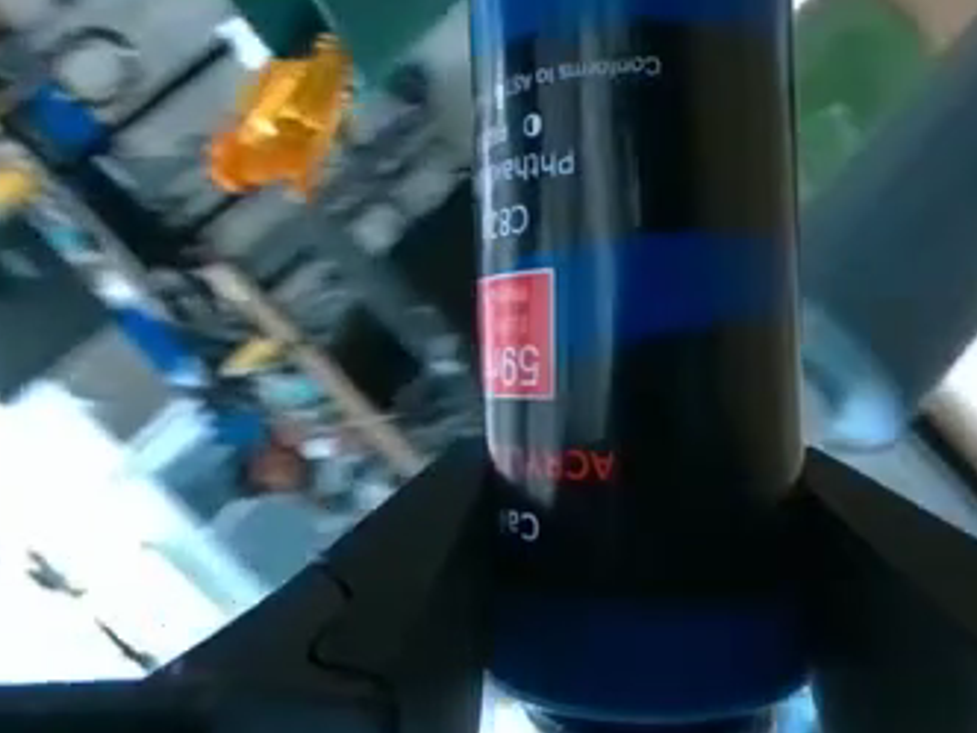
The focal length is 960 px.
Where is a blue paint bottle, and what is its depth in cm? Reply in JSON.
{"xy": [637, 222], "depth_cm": 8.5}
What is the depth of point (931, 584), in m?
0.072
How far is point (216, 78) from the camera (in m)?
3.423
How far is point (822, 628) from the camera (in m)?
0.090
